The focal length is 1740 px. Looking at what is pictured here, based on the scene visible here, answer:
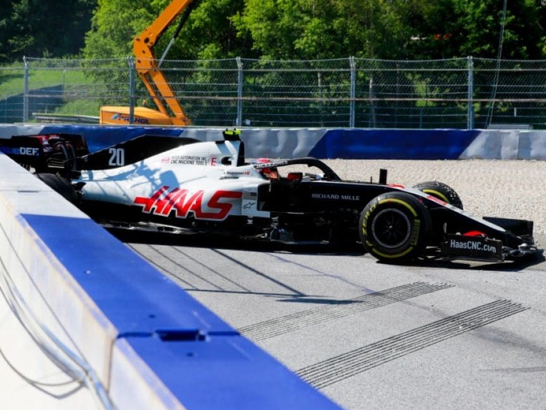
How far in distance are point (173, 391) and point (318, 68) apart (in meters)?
41.3

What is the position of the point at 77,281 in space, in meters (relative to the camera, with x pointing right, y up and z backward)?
(-0.60, -0.23, -5.33)

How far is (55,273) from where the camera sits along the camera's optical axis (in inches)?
225

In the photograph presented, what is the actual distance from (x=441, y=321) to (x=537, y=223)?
29.8ft

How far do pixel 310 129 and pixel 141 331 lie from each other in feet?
104

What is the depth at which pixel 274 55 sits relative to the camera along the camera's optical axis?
219 ft

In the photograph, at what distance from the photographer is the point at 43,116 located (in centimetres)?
4263

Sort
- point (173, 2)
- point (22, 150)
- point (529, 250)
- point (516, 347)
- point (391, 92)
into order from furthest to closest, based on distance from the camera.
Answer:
1. point (173, 2)
2. point (391, 92)
3. point (22, 150)
4. point (529, 250)
5. point (516, 347)

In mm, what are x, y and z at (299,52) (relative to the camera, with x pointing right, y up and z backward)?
(1000, 5747, -65578)

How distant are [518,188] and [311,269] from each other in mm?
11357

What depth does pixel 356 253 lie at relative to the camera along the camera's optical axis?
1844 cm

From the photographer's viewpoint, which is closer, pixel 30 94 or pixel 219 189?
pixel 219 189

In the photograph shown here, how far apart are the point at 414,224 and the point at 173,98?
2458 centimetres

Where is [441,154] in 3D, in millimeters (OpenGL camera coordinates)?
(3438, 1037, -35502)

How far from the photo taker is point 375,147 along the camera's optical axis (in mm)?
35878

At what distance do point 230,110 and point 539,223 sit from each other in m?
20.8

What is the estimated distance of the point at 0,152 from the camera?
14.3 metres

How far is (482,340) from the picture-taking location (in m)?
11.4

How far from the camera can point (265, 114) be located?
4076cm

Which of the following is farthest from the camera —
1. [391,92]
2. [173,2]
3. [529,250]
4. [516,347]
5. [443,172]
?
[173,2]

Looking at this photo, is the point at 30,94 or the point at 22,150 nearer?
the point at 22,150

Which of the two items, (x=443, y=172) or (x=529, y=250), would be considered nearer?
(x=529, y=250)

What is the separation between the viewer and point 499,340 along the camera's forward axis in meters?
11.4
